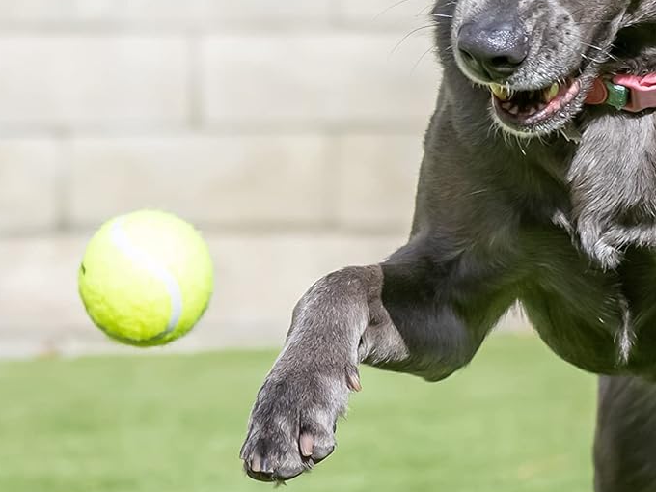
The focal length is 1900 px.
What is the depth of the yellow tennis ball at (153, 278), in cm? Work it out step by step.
Edge pixels: (145, 209), (145, 347)
Actual span ≈ 23.4 cm
Apparent span = 347 - 209 = 138 px
Distance = focal length · actual span / apparent span = 1900 · 23.4 / 138 = 322.2 cm
